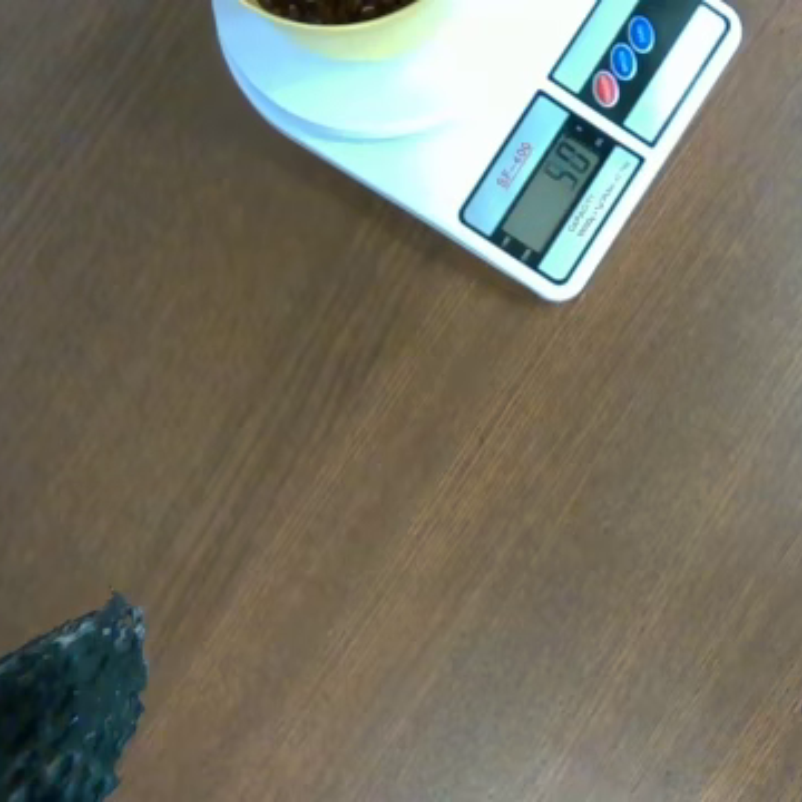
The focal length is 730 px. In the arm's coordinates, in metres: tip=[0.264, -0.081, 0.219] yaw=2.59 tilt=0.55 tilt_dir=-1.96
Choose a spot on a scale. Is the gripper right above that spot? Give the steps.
Scale: at (511, 130)
Going straight down, the gripper lands at: (533, 520)
Error right in the image ~ -0.011 m
Error up in the image ~ 0.168 m
Image right, in the arm's axes = (cos(yaw), sin(yaw)) = (cos(2.59), sin(2.59)) = (-0.852, 0.524)
Image up, in the arm's axes = (-sin(yaw), cos(yaw)) = (-0.524, -0.852)
Move = error right * image right + error up * image up = -0.011 * (-0.852, 0.524) + 0.168 * (-0.524, -0.852) = (-0.079, -0.149) m
Goal = tip + move = (0.264, -0.081) + (-0.079, -0.149) = (0.185, -0.230) m
Length of the move = sqrt((-0.079)**2 + (-0.149)**2) = 0.169 m
Lined up (within 0.02 m)? 0.169 >= 0.02, so no
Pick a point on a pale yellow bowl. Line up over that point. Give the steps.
Pale yellow bowl: at (377, 41)
Going straight down, the gripper lands at: (533, 520)
Error right in the image ~ -0.057 m
Error up in the image ~ 0.180 m
Image right, in the arm's axes = (cos(yaw), sin(yaw)) = (cos(2.59), sin(2.59)) = (-0.852, 0.524)
Image up, in the arm's axes = (-sin(yaw), cos(yaw)) = (-0.524, -0.852)
Move = error right * image right + error up * image up = -0.057 * (-0.852, 0.524) + 0.180 * (-0.524, -0.852) = (-0.046, -0.183) m
Goal = tip + move = (0.264, -0.081) + (-0.046, -0.183) = (0.218, -0.264) m
Length of the move = sqrt((-0.046)**2 + (-0.183)**2) = 0.189 m
Already lined up (within 0.02 m)? 0.189 >= 0.02, so no
